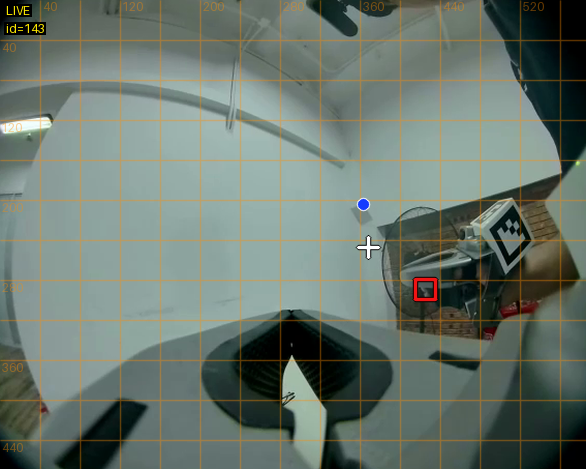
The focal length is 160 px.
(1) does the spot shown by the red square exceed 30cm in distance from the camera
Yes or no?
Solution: no
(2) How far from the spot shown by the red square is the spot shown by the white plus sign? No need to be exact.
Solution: approx 146cm
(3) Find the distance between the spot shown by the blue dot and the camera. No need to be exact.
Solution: It's roughly 149cm from the lens.
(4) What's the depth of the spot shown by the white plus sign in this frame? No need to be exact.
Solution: It's 152cm away.
